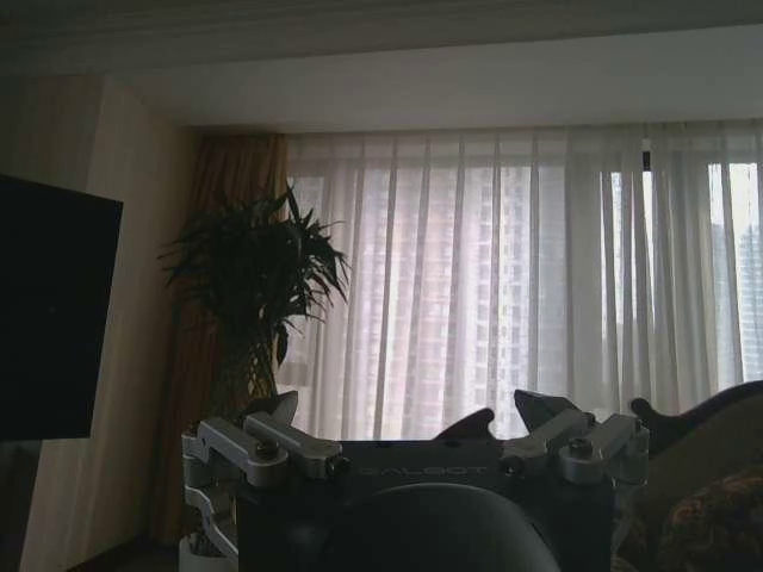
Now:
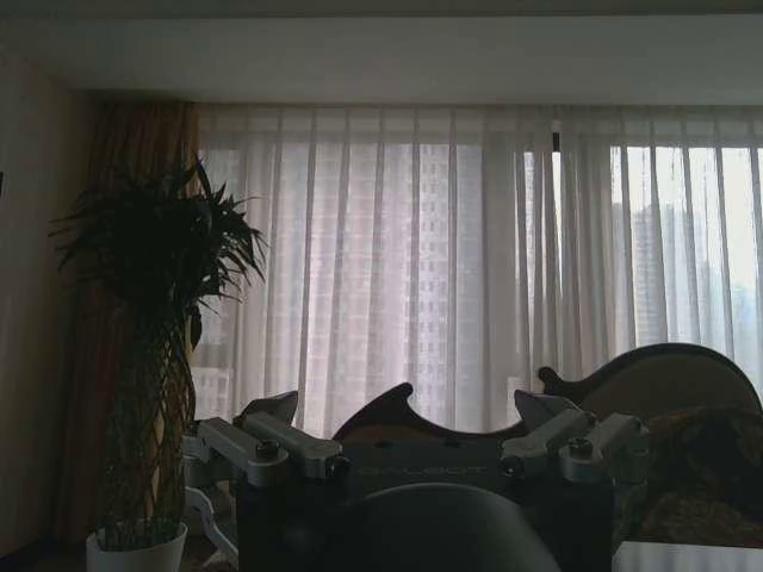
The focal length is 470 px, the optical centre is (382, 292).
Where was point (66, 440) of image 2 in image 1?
[161, 447]
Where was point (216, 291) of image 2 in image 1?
[303, 311]
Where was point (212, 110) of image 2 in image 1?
[300, 140]
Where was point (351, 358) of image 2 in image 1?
[428, 381]
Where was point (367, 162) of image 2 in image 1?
[446, 186]
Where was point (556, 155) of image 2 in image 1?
[646, 175]
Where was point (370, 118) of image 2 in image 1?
[450, 143]
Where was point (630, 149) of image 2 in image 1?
[732, 166]
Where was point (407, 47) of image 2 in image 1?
[489, 72]
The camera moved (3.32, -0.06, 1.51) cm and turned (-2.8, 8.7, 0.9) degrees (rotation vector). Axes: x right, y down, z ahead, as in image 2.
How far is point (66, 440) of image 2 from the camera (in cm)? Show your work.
In image 1: (161, 447)
Lens distortion: small
Corrected for the turn = (161, 447) rotated by (2.8, -8.7, -0.9) degrees = (73, 439)
Disparity in x = 73 - 66 = 7 px, too small to triangulate
Depth by eye ≈ 225.1 cm
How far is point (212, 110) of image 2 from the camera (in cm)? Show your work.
In image 1: (300, 140)
Lens distortion: small
Corrected for the turn = (300, 140) rotated by (2.8, -8.7, -0.9) degrees = (219, 109)
Disparity in x = 219 - 212 = 7 px, too small to triangulate
Depth by eye ≈ 257.8 cm
